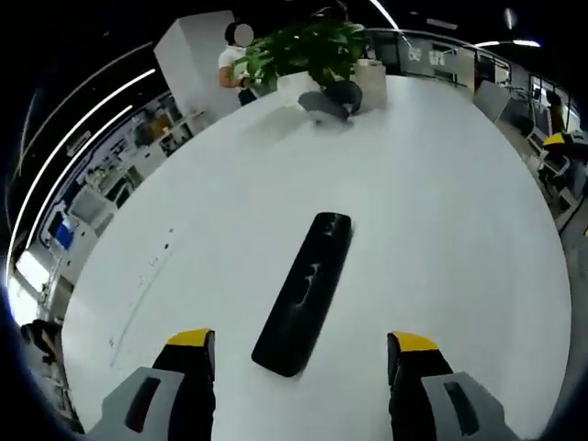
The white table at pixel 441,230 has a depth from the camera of 166 mm.
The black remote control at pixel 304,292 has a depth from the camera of 154 mm.
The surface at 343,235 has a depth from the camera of 182 mm.
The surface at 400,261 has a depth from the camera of 160 mm.
